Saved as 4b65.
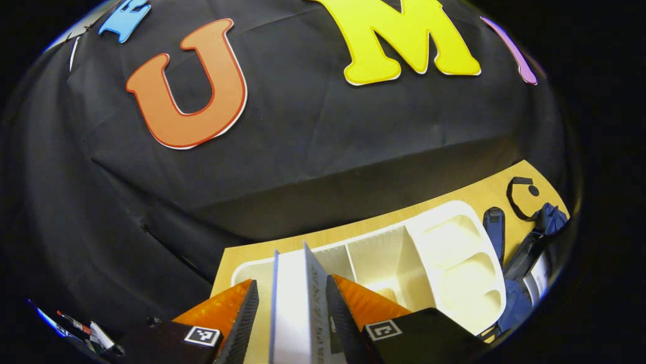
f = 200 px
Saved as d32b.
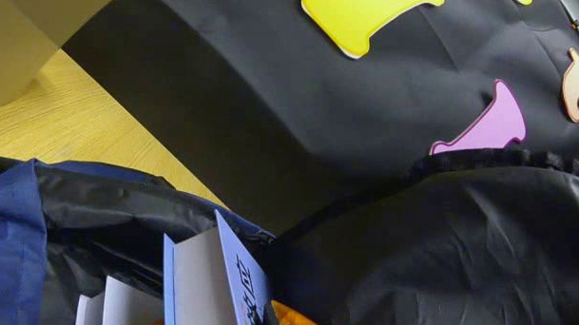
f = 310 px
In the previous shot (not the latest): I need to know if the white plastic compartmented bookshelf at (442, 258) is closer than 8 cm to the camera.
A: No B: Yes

A

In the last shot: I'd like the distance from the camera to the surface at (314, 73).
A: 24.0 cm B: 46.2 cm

B

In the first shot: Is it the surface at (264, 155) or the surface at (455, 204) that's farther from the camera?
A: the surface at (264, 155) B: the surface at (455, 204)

A

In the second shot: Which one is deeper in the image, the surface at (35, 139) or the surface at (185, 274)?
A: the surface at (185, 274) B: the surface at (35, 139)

B

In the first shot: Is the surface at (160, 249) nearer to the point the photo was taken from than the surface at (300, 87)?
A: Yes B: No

B

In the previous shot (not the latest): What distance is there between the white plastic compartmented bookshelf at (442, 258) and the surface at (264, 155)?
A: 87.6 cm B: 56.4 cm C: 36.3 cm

C

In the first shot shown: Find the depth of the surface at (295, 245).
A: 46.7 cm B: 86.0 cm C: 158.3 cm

A

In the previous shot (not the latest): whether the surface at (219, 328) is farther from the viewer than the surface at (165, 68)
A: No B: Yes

A

